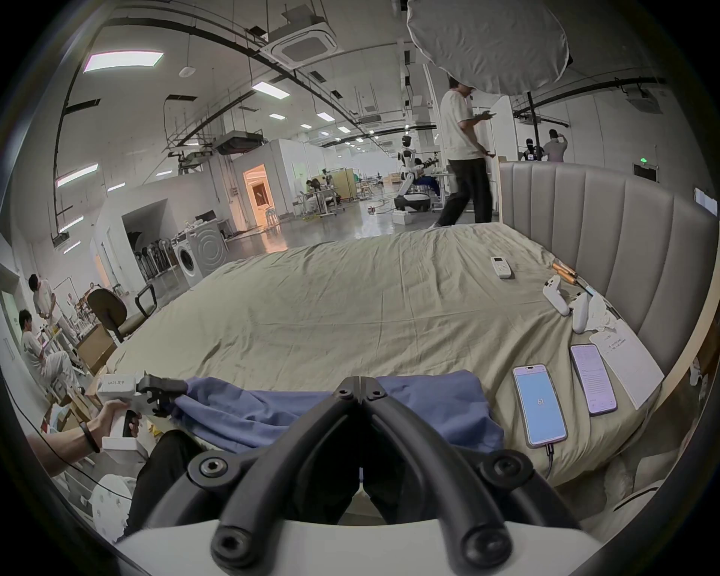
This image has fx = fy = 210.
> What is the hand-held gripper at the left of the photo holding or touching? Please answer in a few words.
A piece of blue fabric
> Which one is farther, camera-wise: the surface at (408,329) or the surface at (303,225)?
surface at (303,225)
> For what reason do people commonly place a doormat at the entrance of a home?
A doormat allows people to wipe dirt and moisture from their shoes before they enter.
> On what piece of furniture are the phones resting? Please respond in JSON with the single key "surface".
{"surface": "bed"}
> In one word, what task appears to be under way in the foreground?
Folding
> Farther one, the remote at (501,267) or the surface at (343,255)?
surface at (343,255)
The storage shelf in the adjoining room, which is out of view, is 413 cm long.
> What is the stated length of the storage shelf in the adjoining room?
The storage shelf is stated to be 413 cm long.
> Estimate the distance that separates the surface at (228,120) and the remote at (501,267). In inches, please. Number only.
336.8
